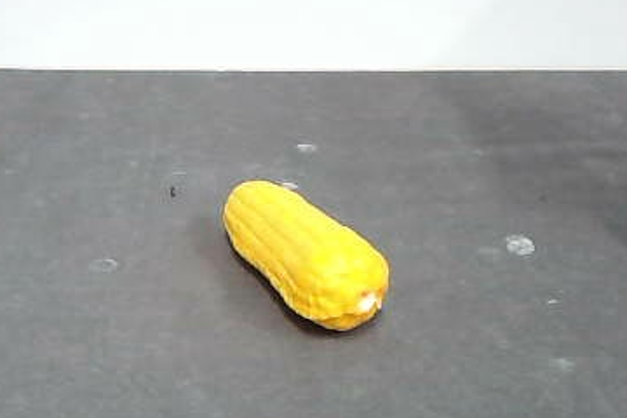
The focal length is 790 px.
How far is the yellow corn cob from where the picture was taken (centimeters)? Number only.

36.9

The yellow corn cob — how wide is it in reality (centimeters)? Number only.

4.9

